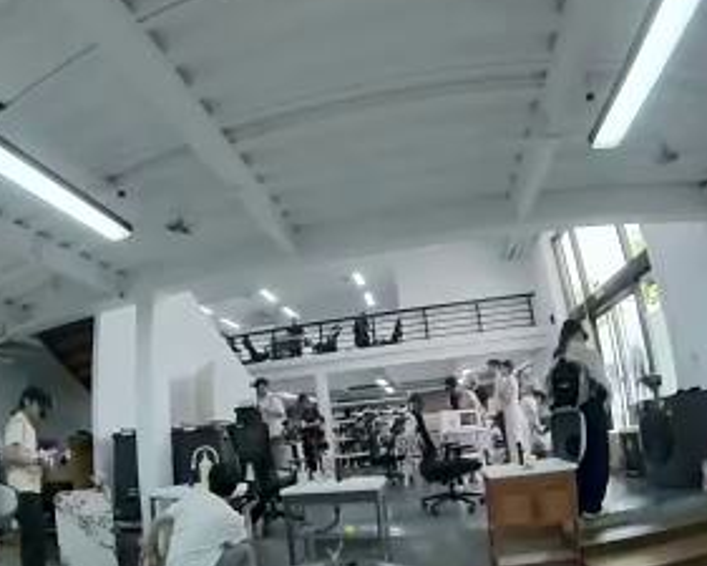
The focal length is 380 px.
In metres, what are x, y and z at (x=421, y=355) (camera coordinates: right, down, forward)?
(1.060, 1.110, 5.760)

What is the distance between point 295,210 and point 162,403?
2.169 m

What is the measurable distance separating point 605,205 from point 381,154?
2.016 m

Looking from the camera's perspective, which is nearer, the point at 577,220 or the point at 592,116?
the point at 592,116

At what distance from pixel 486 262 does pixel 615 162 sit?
139.44 inches

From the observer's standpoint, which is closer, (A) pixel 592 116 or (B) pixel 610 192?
(A) pixel 592 116

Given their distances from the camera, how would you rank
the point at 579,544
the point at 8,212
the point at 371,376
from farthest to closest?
1. the point at 371,376
2. the point at 8,212
3. the point at 579,544

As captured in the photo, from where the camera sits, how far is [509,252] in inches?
241.24

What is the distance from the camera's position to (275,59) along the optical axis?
1850 millimetres

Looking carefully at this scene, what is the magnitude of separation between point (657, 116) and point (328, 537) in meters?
3.863

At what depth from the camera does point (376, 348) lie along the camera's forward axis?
587.3 centimetres

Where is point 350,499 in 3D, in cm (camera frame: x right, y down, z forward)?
(-1.5, 143.7, 226.5)

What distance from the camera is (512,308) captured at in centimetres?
595.2

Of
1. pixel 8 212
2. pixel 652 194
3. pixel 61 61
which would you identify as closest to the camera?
pixel 61 61

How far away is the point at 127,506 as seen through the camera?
302.2 cm

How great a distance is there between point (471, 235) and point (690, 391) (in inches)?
97.77

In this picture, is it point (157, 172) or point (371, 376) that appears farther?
point (371, 376)

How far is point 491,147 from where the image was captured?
261.0 cm

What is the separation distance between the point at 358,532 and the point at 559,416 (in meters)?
1.730

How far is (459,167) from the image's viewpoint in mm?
2808

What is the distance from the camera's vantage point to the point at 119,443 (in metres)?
3.275

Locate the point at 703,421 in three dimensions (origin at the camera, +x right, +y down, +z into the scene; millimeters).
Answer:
(3165, 1061, 2544)

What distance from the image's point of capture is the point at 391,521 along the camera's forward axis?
3004 millimetres
